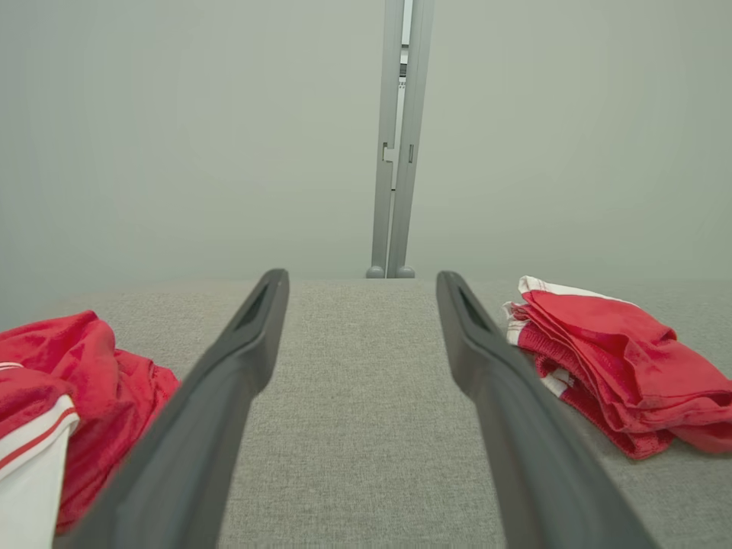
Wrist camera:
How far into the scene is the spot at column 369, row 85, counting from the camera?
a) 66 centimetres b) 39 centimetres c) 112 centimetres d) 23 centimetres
a
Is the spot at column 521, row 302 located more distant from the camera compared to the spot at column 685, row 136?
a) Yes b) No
b
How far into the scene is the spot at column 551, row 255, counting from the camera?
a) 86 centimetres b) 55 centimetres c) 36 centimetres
a
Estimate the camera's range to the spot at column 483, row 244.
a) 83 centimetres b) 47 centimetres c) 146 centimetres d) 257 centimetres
a
